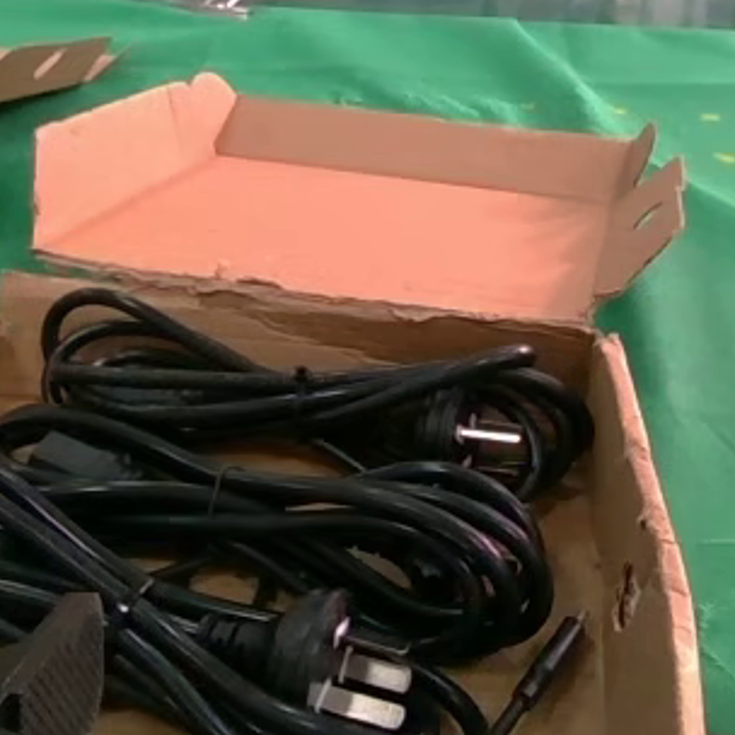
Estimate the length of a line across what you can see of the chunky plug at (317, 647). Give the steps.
True size ≈ 5.4 cm
Edge pixels: (216, 616), (408, 675)
Size in pixels = √((408 - 216)² + (675 - 616)²) = 201 px
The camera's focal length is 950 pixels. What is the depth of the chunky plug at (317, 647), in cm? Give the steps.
Distance from the camera = focal length × true size / size in pixels = 950 × 5.4 / 201 = 25.5 cm
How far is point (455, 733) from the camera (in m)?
0.26
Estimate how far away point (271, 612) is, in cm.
28.4
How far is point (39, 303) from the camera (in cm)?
36.5
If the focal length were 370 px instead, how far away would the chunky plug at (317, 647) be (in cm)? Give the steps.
Distance from the camera = focal length × true size / size in pixels = 370 × 5.4 / 201 = 9.9 cm
